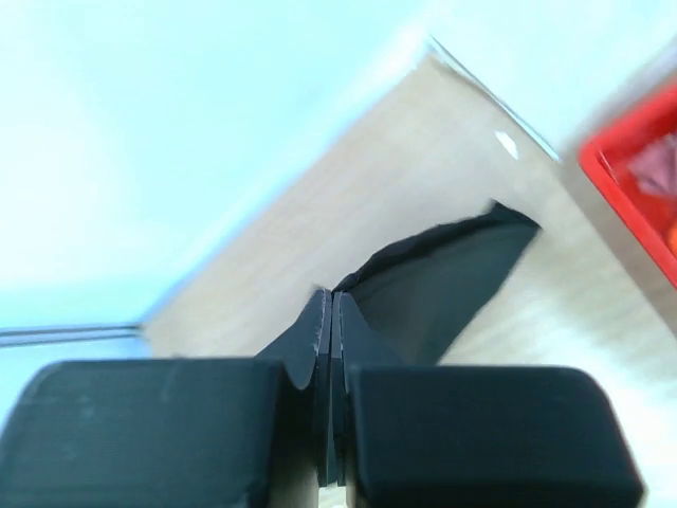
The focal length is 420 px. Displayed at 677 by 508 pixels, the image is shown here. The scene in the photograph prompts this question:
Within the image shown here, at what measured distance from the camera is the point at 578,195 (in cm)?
44.7

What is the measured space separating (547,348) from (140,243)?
644mm

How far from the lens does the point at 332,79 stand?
1.888 feet

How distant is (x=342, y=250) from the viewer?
2.064 feet

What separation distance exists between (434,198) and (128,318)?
2.415 ft

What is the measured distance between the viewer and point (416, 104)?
579 mm

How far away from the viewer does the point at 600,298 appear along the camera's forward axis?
0.425 m

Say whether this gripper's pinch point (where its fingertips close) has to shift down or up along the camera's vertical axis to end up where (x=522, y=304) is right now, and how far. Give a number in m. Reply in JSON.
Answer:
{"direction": "down", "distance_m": 0.040}

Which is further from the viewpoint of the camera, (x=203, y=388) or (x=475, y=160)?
(x=475, y=160)

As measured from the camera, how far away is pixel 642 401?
1.299ft

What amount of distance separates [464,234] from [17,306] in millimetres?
766

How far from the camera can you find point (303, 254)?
0.676m

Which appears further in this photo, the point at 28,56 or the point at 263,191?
the point at 263,191

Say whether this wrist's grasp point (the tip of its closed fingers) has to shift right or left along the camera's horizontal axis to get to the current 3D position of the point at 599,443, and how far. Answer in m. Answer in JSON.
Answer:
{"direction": "right", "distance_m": 0.022}

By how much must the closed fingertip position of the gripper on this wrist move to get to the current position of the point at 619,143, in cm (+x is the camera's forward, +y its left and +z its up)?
(24.0, -26.8, 12.3)

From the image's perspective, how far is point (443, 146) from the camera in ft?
1.797

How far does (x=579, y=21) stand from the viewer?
1.414 ft

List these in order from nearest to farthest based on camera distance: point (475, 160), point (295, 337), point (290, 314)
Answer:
point (295, 337)
point (475, 160)
point (290, 314)

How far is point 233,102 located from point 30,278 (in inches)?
18.22

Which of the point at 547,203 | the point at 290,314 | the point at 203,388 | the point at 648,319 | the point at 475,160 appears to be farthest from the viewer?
the point at 290,314

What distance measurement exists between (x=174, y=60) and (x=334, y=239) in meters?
0.319

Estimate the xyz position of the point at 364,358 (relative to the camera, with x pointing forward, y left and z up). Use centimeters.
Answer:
(8.7, -0.5, -2.2)

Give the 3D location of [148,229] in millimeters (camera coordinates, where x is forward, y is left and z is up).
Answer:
(692, 321, 41)

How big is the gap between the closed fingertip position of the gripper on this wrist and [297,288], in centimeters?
53.0

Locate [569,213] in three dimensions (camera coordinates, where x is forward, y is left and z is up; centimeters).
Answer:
(45.0, -25.1, 4.4)

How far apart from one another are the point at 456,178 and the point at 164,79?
0.374 metres

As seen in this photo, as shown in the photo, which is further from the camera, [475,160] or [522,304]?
[475,160]
